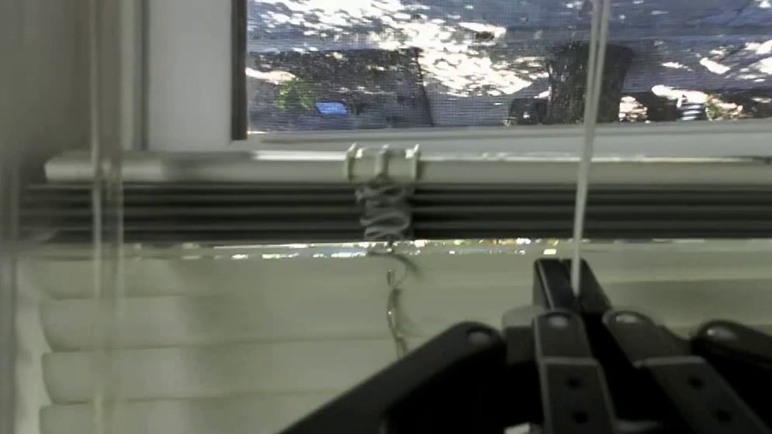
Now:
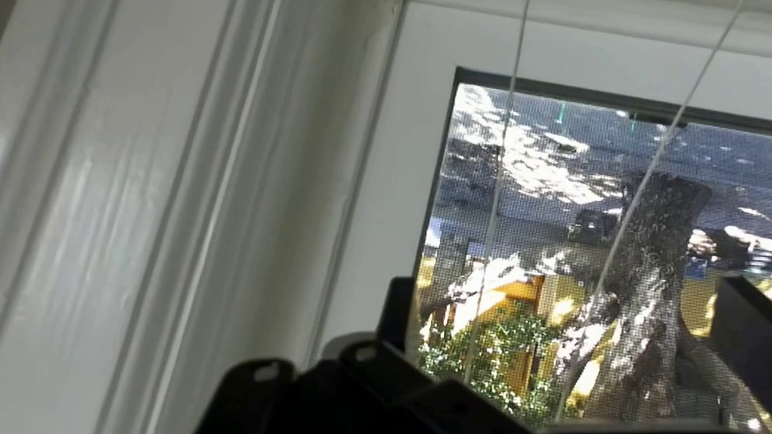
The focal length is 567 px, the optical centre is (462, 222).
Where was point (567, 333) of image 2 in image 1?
out of view
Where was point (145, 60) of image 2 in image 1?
out of view
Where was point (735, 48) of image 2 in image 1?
out of view
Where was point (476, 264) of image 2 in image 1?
out of view
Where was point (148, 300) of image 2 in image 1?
out of view
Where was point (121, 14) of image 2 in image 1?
out of view
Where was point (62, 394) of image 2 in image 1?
out of view
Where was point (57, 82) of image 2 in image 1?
out of view
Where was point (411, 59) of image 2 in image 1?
out of view
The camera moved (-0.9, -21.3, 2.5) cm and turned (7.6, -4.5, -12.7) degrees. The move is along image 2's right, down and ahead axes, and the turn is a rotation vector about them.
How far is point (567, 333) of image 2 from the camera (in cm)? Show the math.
Same point in image 1: out of view, so can't triangulate
Depth by eye ≈ 25.8 cm
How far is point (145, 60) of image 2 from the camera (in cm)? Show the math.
Same point in image 1: out of view, so can't triangulate
Depth by eye ≈ 22.9 cm
